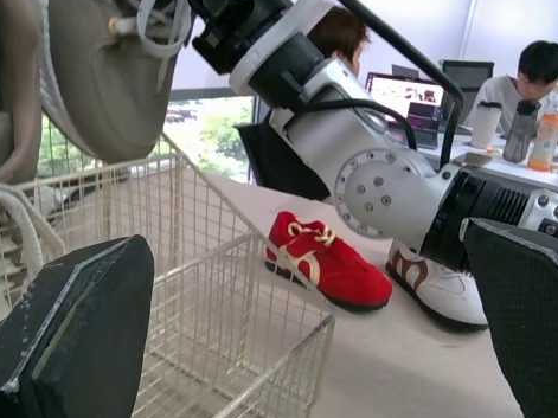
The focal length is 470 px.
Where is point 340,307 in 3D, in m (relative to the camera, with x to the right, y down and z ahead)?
(0.063, 0.101, 0.479)

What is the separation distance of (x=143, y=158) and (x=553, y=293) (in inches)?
10.26

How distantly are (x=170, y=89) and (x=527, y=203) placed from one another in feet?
0.707

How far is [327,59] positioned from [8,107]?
0.178 metres

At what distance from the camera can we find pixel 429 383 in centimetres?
37.1

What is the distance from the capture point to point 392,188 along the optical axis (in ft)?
0.896

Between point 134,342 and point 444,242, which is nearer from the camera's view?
point 134,342

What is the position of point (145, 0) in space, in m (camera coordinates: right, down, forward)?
(-0.070, -0.109, 0.240)

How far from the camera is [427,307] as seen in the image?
48.6 cm

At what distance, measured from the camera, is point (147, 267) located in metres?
0.095

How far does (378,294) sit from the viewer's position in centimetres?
47.1

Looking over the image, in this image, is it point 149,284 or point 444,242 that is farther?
point 444,242

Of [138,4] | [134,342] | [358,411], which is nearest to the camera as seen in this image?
[134,342]

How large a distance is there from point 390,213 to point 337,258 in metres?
0.232

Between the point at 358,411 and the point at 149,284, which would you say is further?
the point at 358,411

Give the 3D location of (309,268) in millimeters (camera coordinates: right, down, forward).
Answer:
(34, 64, 512)

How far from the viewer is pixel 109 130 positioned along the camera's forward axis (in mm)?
261

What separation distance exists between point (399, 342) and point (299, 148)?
228 millimetres

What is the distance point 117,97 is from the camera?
257 millimetres

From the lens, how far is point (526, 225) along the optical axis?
252 millimetres

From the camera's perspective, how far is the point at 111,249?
0.080 metres

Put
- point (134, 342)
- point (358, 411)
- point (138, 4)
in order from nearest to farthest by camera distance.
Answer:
point (134, 342), point (138, 4), point (358, 411)

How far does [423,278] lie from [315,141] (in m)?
0.277
